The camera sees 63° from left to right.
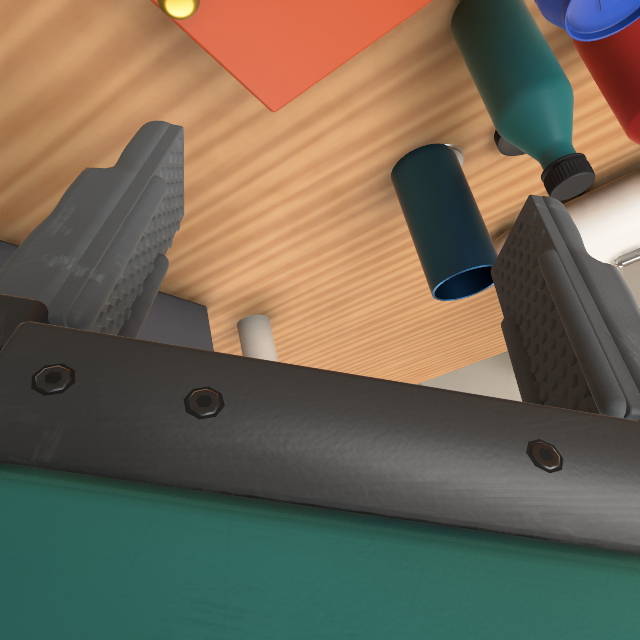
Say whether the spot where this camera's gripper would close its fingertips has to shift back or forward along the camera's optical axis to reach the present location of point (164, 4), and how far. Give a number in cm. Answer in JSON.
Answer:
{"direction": "forward", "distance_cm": 4.3}

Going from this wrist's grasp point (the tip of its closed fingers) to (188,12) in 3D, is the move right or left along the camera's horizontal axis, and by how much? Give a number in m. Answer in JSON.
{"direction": "left", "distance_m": 0.059}

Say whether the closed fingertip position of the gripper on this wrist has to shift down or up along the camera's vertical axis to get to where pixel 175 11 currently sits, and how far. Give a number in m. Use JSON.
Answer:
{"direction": "up", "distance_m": 0.083}

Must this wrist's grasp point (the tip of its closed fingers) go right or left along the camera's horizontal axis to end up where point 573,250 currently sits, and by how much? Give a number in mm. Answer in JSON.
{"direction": "right", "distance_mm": 52}

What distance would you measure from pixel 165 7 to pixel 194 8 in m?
0.011

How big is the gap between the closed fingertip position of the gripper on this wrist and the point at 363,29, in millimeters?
148

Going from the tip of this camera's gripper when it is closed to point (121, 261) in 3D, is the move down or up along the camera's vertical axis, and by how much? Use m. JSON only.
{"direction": "down", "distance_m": 0.023}

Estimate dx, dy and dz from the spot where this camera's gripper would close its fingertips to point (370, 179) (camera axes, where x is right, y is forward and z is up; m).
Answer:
(0.037, 0.316, 0.093)

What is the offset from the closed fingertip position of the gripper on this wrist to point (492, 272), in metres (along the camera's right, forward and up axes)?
(0.044, 0.009, -0.019)

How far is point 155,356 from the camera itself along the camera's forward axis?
0.218ft

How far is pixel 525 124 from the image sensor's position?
284 mm

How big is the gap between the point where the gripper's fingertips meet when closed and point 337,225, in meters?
0.378

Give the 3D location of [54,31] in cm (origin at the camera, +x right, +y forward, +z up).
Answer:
(-14.3, 27.8, 15.5)

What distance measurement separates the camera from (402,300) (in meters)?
0.749

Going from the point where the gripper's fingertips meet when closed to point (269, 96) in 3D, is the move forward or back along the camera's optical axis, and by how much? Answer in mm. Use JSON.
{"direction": "forward", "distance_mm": 125}

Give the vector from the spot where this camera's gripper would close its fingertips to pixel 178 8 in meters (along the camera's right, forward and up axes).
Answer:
(-0.062, 0.046, 0.084)

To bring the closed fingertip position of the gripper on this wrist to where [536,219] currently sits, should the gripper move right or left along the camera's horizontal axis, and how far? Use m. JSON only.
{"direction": "right", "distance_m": 0.048}

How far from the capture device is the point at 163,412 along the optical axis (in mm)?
61
